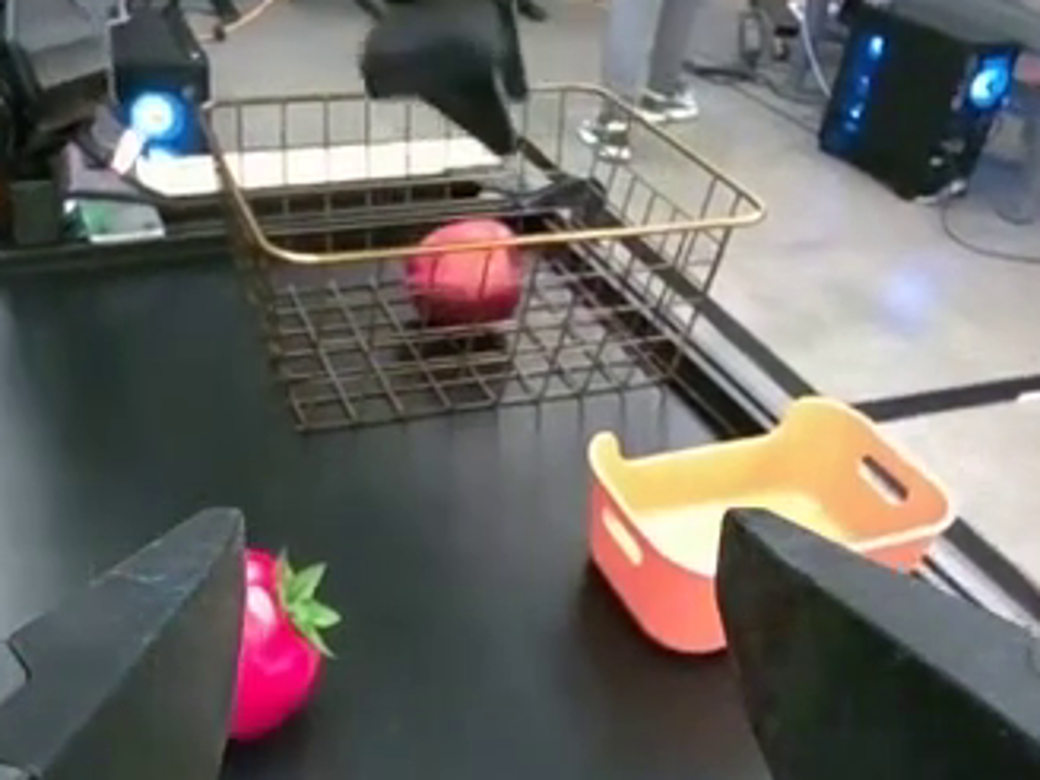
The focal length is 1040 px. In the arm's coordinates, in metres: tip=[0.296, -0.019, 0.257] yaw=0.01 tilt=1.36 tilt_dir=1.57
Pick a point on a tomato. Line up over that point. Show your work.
Tomato: pixel (283, 651)
Where the gripper would land: below the picture
Gap right in the picture: about -0.045 m
Gap up in the picture: about 0.179 m
Picture right, in the arm's axes = (cos(yaw), sin(yaw)) = (cos(0.01), sin(0.01)) = (1.000, 0.010)
Picture up, in the arm's axes = (-sin(yaw), cos(yaw)) = (-0.010, 1.000)
Move = gap right * picture right + gap up * picture up = -0.045 * (1.000, 0.010) + 0.179 * (-0.010, 1.000) = (-0.047, 0.179) m
Target = tip + move = (0.296, -0.019) + (-0.047, 0.179) = (0.249, 0.160) m
Length of the move = sqrt((-0.047)^2 + 0.179^2) = 0.185 m
Lined up before moving (within 0.02 m)? 0.185 >= 0.02, so no
